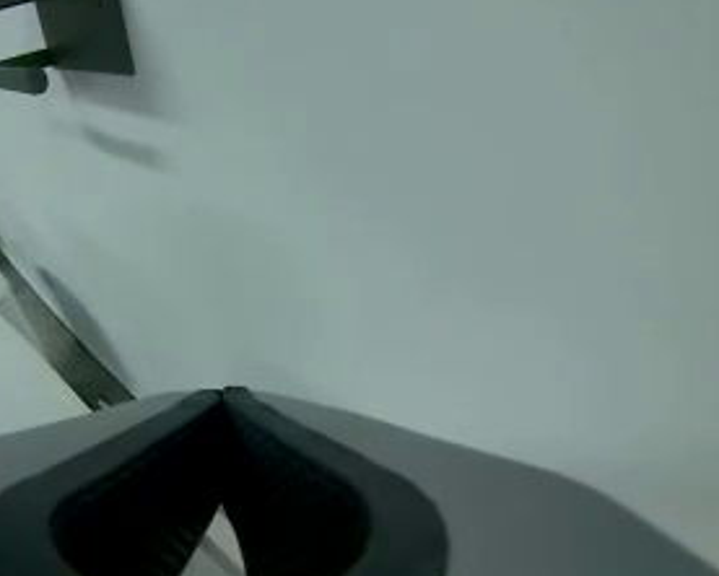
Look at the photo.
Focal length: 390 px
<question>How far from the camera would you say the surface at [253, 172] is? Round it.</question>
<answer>~0.25 m</answer>
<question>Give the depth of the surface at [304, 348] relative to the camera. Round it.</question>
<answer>~0.35 m</answer>
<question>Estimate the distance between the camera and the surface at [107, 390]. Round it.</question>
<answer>~1.06 m</answer>
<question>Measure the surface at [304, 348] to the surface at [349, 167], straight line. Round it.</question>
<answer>~0.19 m</answer>
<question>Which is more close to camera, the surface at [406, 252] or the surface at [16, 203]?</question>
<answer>The surface at [406, 252]</answer>
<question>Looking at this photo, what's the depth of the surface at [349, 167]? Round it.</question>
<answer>~0.21 m</answer>
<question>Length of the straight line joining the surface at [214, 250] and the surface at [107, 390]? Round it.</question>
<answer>~1.04 m</answer>
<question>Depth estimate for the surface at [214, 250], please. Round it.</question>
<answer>~0.33 m</answer>
